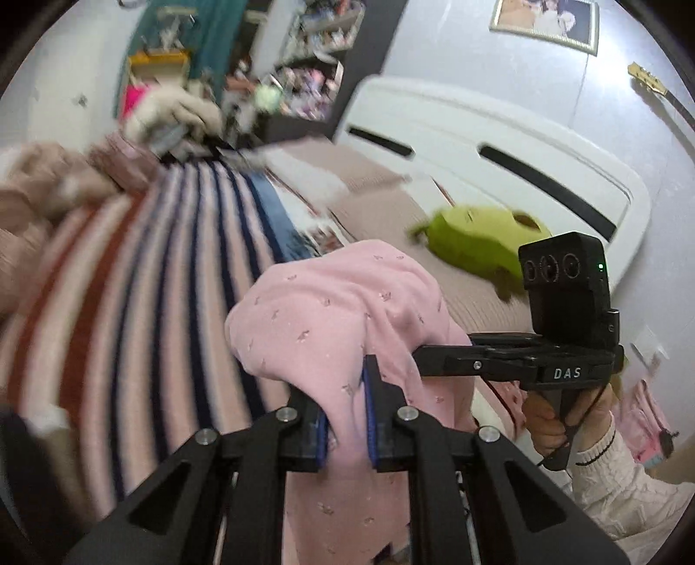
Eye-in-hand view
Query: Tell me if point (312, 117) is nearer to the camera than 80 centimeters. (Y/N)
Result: N.
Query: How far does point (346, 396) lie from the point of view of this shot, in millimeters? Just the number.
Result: 95
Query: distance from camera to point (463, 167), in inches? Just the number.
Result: 31.8
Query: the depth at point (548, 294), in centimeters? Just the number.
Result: 16.8
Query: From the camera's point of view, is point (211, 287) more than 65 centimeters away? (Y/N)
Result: N.
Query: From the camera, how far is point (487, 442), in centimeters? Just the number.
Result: 6.4
